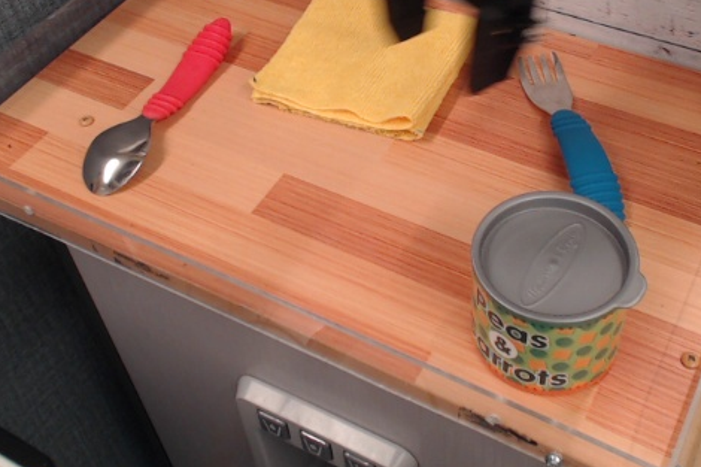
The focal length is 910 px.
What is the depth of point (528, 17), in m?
0.38
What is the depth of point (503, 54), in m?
0.41
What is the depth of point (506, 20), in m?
0.38
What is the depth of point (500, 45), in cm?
39.0
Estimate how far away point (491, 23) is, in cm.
38.3
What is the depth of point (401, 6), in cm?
43.6
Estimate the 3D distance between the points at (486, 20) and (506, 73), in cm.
4.5
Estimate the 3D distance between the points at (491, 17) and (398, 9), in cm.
6.8
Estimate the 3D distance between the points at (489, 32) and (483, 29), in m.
0.004
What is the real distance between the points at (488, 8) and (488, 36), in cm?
1.3
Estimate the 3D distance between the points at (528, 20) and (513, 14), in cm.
0.8
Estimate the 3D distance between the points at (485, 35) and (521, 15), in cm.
1.8
